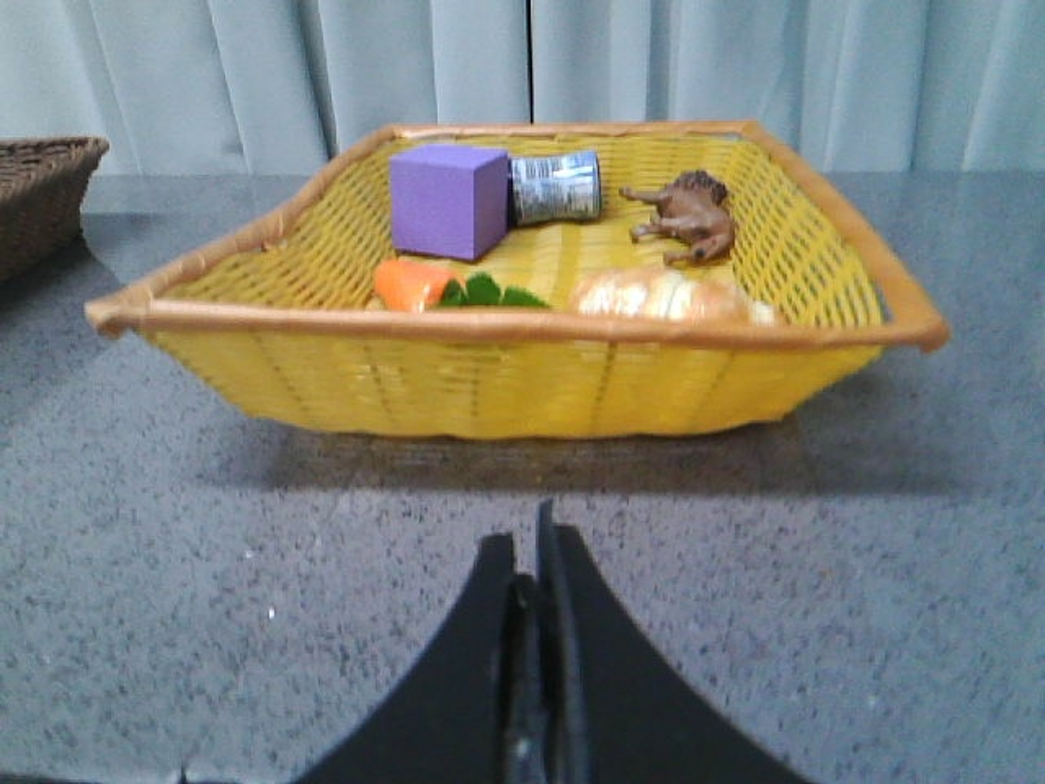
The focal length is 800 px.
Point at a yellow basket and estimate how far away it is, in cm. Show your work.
Location: (258, 311)
Opposite edges: (127, 286), (908, 275)
Apparent size = √((908 - 127)² + (286 - 275)²) = 781 px
Physical size ≈ 29.0 cm
Distance from the camera = focal length × physical size / apparent size = 800 × 29.0 / 781 = 29.7 cm
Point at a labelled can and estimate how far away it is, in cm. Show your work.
Location: (552, 187)
Opposite edges: (509, 192), (600, 183)
Apparent size = √((600 - 509)² + (192 - 183)²) = 91 px
Physical size ≈ 6.3 cm
Distance from the camera = focal length × physical size / apparent size = 800 × 6.3 / 91 = 55.4 cm
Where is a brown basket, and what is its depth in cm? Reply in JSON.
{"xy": [44, 172], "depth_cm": 53.1}
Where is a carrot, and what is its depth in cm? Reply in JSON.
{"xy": [409, 285], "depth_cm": 37.7}
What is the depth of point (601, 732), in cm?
6.7
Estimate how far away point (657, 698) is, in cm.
7.2
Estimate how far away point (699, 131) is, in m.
0.588
